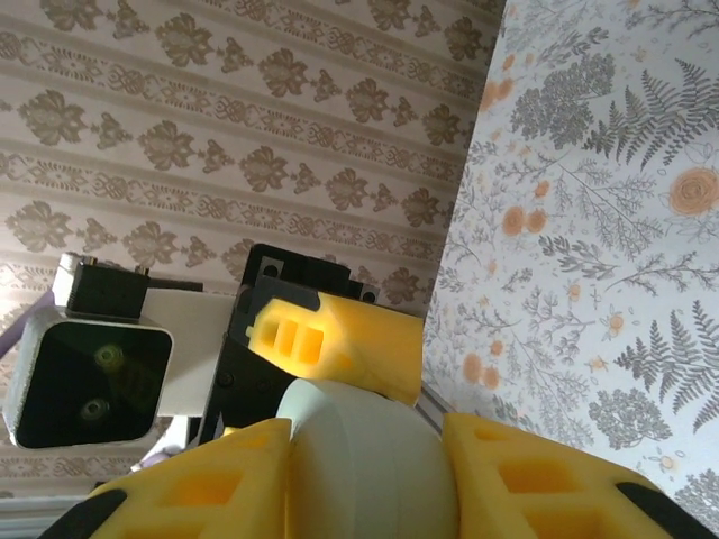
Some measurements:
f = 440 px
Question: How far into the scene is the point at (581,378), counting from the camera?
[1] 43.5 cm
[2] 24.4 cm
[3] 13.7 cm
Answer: [1] 43.5 cm

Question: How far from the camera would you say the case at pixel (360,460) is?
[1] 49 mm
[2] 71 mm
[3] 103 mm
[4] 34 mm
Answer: [2] 71 mm

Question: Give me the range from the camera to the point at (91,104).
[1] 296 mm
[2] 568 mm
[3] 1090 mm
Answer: [2] 568 mm

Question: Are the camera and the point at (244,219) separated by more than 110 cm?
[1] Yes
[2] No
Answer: [2] No

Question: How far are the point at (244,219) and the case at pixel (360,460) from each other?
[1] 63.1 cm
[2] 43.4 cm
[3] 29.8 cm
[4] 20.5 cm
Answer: [1] 63.1 cm

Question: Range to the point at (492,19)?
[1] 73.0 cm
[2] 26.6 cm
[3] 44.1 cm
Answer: [1] 73.0 cm

